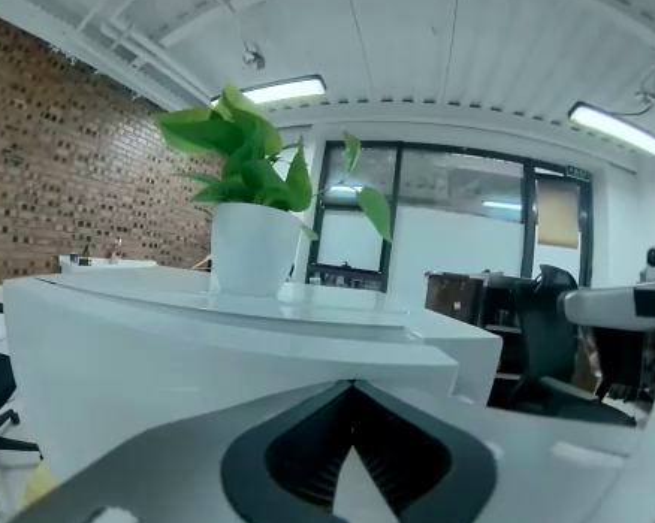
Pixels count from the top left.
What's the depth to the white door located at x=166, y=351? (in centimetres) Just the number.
11.3
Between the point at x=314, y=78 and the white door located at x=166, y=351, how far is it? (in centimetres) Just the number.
209.9
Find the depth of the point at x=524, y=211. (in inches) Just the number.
81.2
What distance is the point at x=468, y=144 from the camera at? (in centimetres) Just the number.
220.8
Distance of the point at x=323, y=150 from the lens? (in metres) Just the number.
2.790
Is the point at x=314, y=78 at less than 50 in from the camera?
No.
